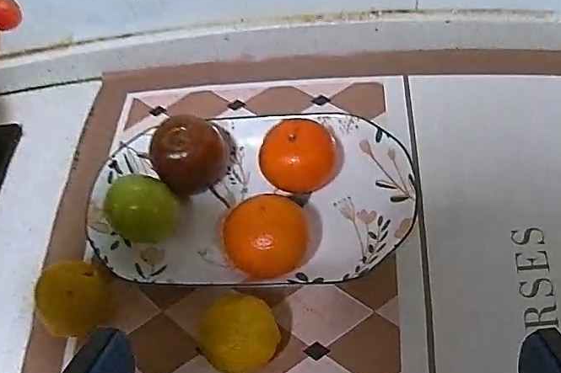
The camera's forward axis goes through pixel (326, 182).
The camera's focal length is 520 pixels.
Q: Determine the 3D coordinates of the green apple in the camera frame, defined as x forward, y left, z up, and express them in millimeters.
A: 382, 142, -13
